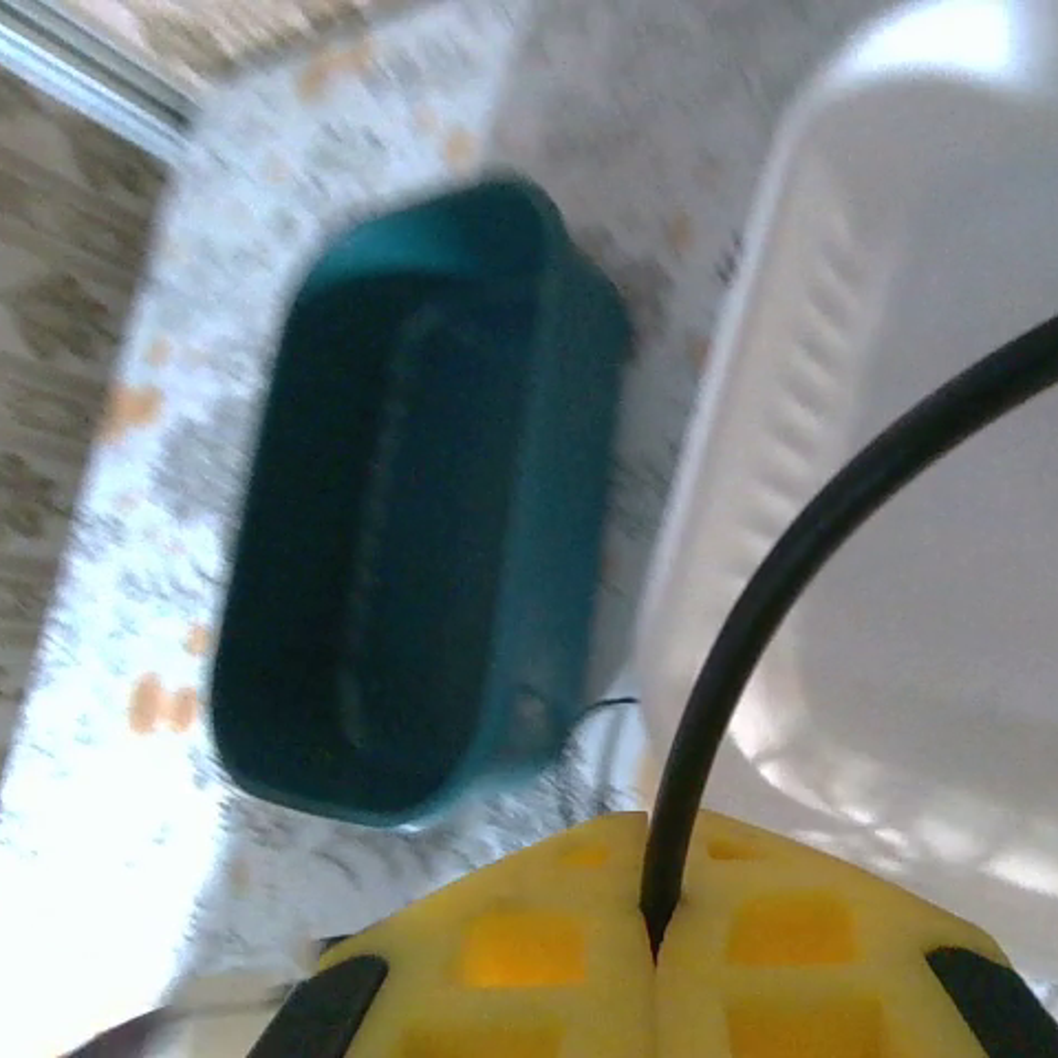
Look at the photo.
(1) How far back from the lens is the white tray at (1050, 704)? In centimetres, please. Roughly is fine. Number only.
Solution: 24
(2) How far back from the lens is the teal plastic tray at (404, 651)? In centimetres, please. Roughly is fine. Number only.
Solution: 38
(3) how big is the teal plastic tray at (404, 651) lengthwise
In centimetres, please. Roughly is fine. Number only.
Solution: 24
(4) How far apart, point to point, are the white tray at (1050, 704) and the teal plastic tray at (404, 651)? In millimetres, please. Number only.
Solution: 263
